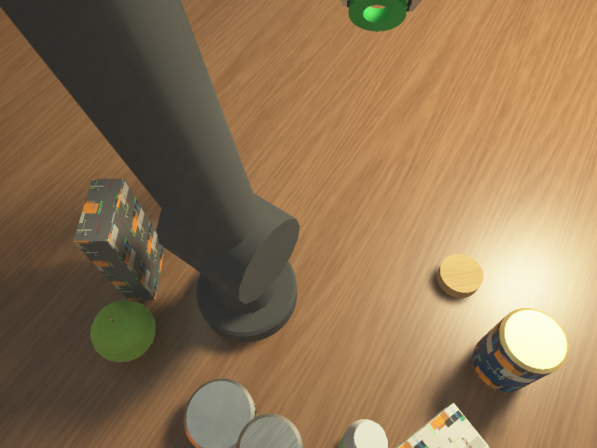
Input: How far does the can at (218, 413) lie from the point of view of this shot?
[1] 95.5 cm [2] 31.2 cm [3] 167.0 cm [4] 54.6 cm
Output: [4]
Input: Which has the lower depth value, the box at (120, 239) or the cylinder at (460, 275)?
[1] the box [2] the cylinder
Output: [1]
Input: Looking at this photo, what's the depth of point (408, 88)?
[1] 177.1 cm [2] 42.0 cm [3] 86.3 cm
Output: [3]
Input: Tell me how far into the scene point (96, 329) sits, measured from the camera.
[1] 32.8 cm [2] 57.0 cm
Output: [2]
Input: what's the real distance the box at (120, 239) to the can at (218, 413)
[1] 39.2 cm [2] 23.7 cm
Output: [2]
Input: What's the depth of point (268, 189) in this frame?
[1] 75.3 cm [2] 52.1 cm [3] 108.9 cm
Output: [1]
